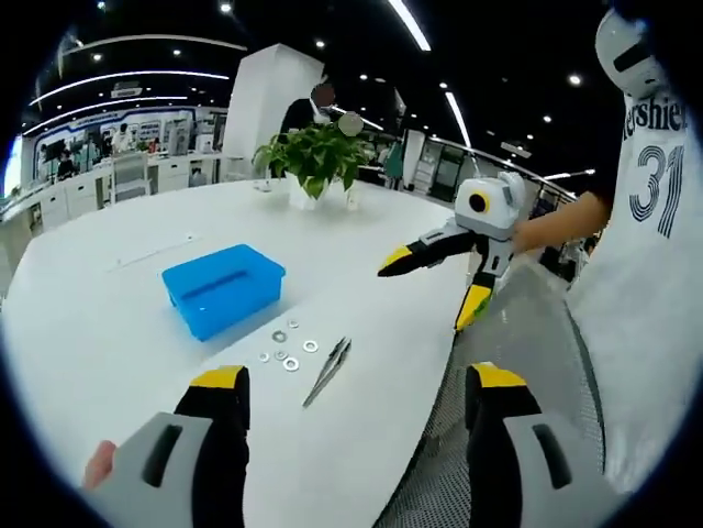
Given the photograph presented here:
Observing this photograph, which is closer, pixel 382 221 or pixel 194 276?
pixel 194 276

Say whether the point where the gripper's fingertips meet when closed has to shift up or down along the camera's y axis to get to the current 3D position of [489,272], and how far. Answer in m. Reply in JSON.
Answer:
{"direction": "up", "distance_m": 0.051}

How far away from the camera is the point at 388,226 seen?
835mm

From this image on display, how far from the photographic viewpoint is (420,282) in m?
0.50

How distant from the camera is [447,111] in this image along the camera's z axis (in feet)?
12.46

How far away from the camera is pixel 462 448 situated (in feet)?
0.57

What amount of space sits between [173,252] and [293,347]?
0.36 m

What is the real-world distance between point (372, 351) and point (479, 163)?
5.98 metres

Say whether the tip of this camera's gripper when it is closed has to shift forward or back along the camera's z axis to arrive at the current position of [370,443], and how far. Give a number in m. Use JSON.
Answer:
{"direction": "forward", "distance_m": 0.062}

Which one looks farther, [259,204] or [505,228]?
[259,204]

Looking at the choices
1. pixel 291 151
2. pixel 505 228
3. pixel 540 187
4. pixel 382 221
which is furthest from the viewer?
pixel 540 187

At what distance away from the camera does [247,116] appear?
92.45 inches

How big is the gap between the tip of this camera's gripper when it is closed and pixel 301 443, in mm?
130

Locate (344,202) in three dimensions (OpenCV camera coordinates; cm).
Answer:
(-4.6, -28.2, 101.9)

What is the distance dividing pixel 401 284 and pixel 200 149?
3525 millimetres

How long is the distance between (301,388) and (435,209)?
146.1 cm

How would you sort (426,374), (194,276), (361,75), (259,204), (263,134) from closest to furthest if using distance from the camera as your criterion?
(426,374)
(194,276)
(259,204)
(263,134)
(361,75)

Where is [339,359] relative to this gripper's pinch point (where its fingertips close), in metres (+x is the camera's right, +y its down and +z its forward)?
(-0.022, 0.059, 0.158)

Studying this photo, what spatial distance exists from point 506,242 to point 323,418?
0.933 feet

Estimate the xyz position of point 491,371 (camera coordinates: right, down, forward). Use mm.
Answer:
(67, 51, 90)

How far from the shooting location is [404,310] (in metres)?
0.39

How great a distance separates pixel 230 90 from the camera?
310.7 centimetres

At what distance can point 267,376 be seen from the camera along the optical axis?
0.739ft

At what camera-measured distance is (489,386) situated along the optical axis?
0.08 m

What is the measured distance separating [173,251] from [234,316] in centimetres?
27.9

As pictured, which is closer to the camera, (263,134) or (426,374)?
(426,374)

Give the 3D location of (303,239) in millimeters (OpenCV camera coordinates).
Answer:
(-129, -67, 577)
